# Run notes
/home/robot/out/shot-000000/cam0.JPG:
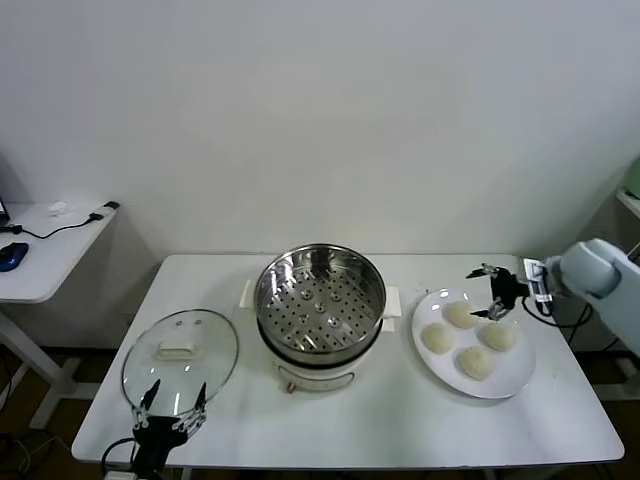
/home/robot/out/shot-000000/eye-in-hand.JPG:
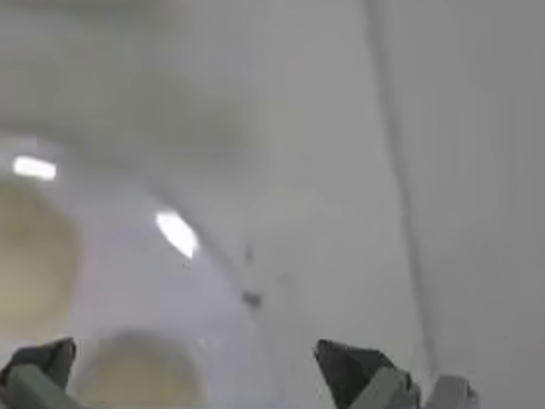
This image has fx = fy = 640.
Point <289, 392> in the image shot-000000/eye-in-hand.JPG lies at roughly 38.2 cm from the camera.
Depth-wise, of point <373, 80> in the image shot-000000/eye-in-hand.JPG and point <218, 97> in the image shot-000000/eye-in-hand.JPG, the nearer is point <218, 97> in the image shot-000000/eye-in-hand.JPG.
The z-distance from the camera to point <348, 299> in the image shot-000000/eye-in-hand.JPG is 42.0 cm.
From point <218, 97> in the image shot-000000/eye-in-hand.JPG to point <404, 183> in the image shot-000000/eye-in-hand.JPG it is 14.9 cm.
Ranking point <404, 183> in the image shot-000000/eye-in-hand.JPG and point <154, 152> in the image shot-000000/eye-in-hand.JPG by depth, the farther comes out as point <404, 183> in the image shot-000000/eye-in-hand.JPG.
